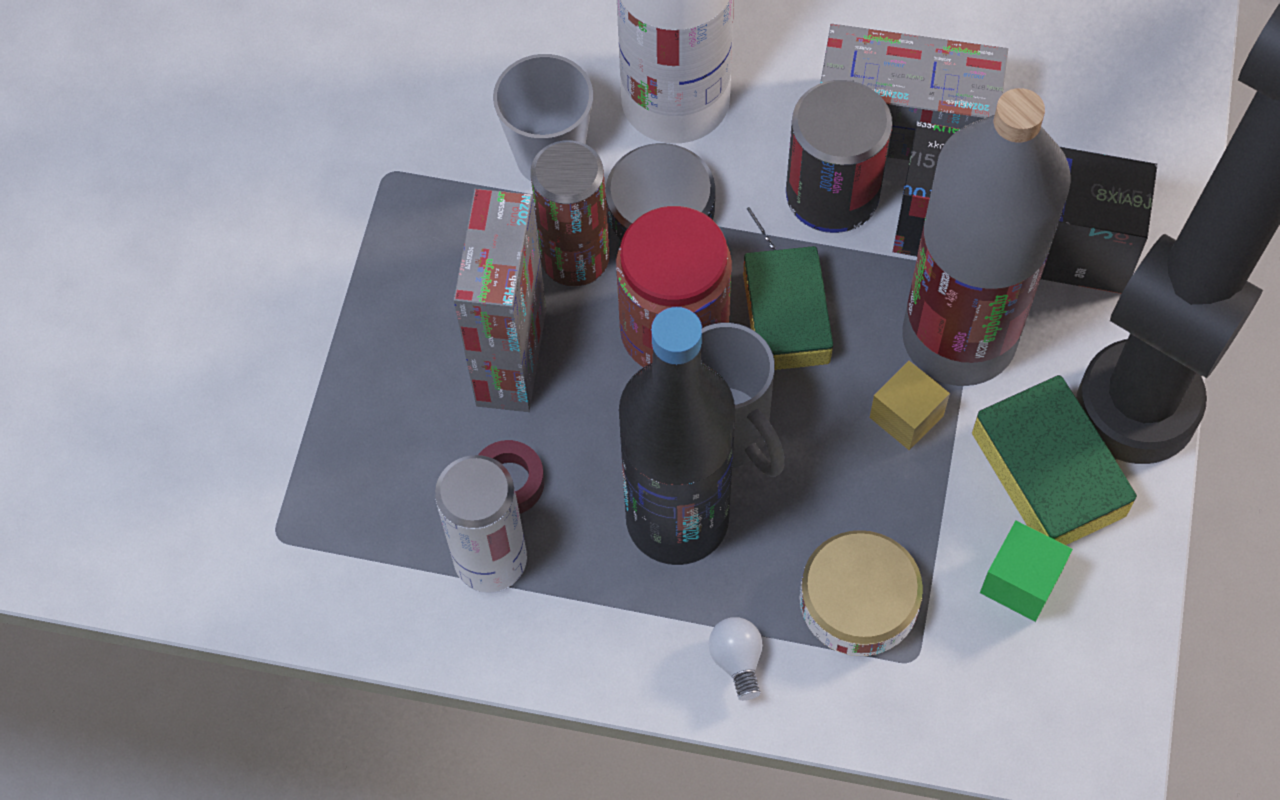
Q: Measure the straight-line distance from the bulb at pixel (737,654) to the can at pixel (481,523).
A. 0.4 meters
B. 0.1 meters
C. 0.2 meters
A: C
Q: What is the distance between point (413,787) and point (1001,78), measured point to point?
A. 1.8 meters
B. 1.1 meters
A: B
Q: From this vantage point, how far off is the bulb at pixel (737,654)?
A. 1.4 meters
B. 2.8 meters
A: A
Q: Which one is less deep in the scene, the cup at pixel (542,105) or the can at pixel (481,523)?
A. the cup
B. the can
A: B
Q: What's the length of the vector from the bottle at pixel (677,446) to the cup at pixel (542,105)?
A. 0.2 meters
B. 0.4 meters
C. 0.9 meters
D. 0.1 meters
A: B
